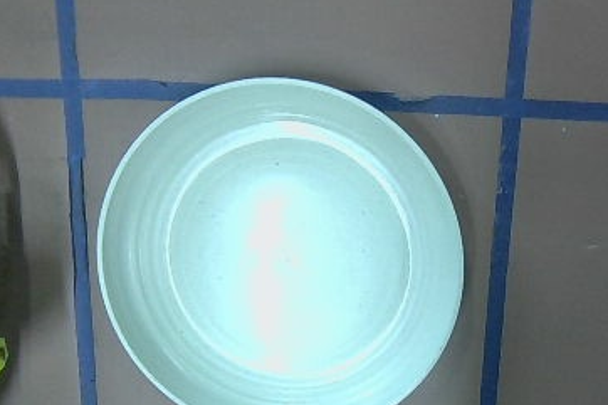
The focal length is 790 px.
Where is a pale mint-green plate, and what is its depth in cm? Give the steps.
Location: (283, 247)
Endpoints: (98, 258), (462, 258)
Size in the image = 462 - 98 = 364 px
True size: about 19.3 cm
Distance from the camera = focal length * true size / size in the image = 790 * 19.3 / 364 = 41.9 cm
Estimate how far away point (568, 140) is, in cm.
42.1
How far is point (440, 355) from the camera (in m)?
0.455
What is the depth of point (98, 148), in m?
0.428
